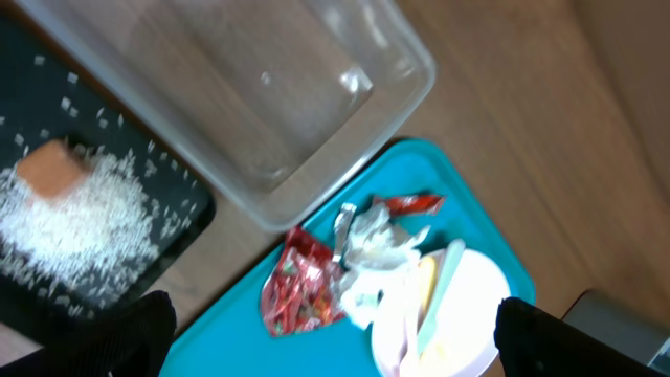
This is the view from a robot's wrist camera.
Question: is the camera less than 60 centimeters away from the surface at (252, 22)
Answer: Yes.

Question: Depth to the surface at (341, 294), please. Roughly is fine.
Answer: About 34 centimeters.

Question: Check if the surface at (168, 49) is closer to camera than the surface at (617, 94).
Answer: Yes.

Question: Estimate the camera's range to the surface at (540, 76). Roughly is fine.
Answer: About 42 centimeters.

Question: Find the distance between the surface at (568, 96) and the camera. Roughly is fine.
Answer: About 43 centimeters.

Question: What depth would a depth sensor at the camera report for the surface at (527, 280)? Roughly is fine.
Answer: About 44 centimeters.

